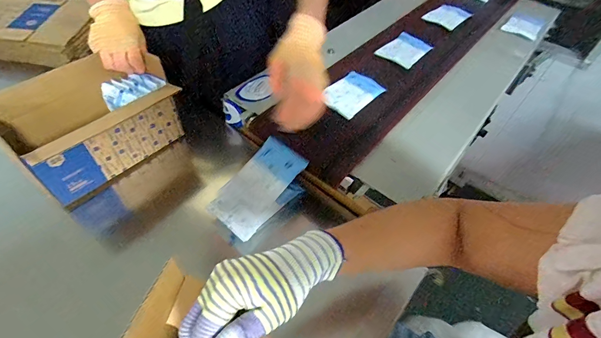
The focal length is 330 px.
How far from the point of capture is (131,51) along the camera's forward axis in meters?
0.55

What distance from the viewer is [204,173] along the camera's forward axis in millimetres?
830

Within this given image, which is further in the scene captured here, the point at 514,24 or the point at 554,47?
the point at 554,47

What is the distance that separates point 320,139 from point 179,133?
0.28m

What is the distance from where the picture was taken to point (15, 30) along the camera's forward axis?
29.69 inches

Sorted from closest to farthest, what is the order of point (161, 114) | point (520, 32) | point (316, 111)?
point (316, 111)
point (161, 114)
point (520, 32)

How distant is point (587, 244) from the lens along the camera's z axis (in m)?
0.23

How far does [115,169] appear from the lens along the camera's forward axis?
23.02 inches

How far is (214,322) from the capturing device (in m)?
0.25

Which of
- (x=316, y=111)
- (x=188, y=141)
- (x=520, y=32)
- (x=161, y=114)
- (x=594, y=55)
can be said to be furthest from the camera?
(x=594, y=55)

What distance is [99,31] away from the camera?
55.4cm

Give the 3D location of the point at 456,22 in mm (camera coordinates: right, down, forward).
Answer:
(413, -388, 881)

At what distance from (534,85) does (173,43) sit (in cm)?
119.8

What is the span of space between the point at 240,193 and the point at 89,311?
756mm

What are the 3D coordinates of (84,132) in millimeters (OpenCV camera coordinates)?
(-336, -56, 516)

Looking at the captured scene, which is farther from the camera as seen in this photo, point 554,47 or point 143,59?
point 554,47

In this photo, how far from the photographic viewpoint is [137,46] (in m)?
0.56

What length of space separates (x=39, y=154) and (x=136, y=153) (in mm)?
147

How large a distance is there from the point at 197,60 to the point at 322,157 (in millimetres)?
330

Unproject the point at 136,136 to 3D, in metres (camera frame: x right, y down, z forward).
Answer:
(-0.290, -0.057, 0.588)

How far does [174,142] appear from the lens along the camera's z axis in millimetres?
671

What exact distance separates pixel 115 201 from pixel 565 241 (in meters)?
0.69

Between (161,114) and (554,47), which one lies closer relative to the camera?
(161,114)
